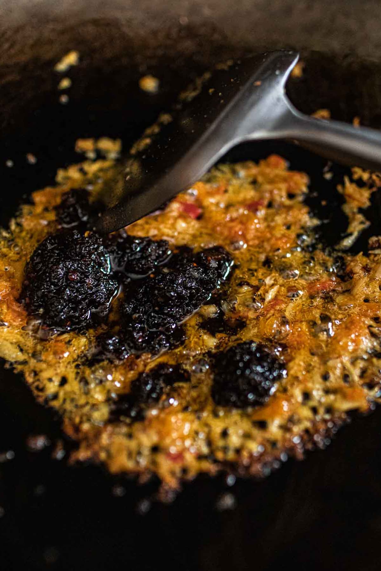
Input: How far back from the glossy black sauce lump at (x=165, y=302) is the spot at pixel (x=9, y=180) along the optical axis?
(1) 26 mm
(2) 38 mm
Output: 2
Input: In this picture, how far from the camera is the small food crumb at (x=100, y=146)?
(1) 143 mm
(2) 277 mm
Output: 2
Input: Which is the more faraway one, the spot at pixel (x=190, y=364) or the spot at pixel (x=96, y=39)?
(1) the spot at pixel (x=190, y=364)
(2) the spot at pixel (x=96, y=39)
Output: 2
